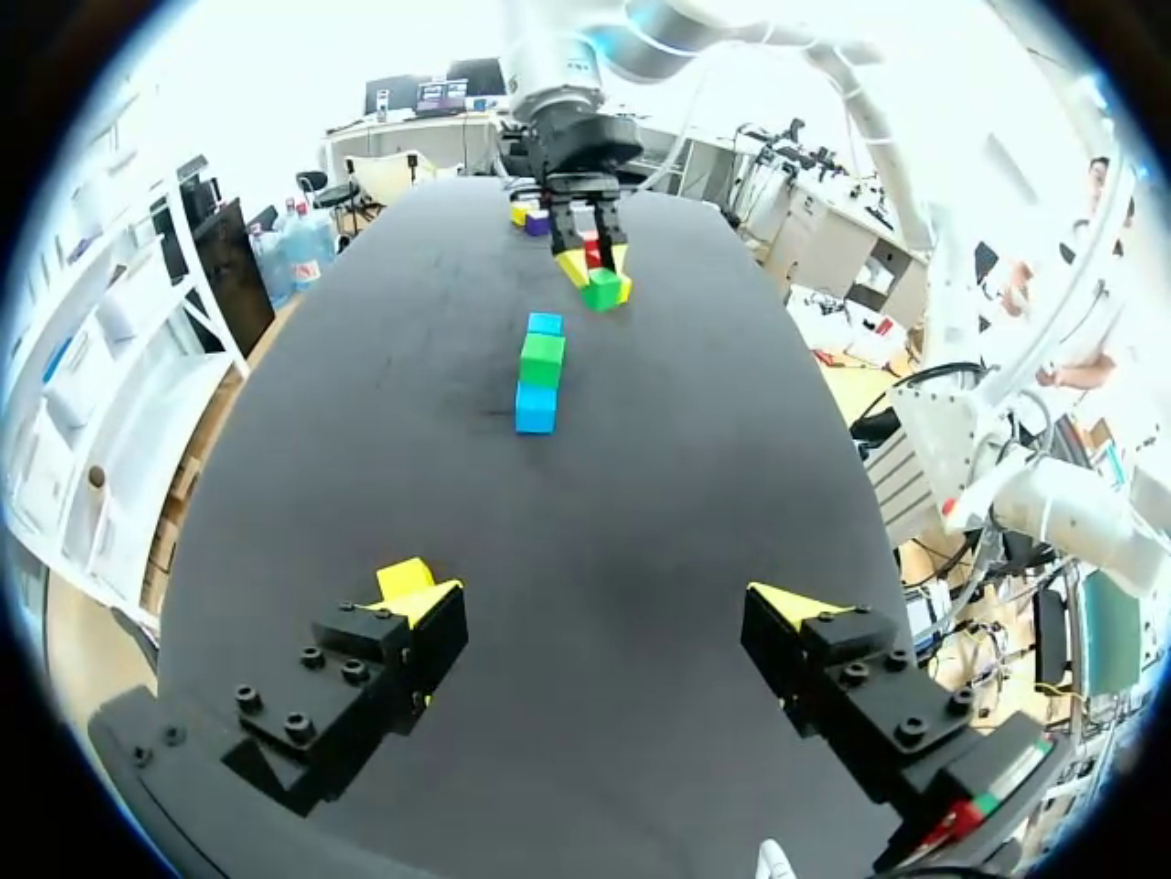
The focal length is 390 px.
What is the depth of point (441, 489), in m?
0.268
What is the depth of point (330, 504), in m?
0.241
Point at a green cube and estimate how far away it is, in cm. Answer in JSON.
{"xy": [542, 356], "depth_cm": 27.8}
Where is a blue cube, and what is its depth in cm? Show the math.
Pixel: (535, 401)
Edge pixels: (535, 387), (535, 433)
Apparent span = 433 - 387 = 46 px
Real span: about 3.6 cm
Distance from the camera = focal length * real span / apparent span = 390 * 3.6 / 46 = 30.5 cm
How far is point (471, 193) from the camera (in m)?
0.602
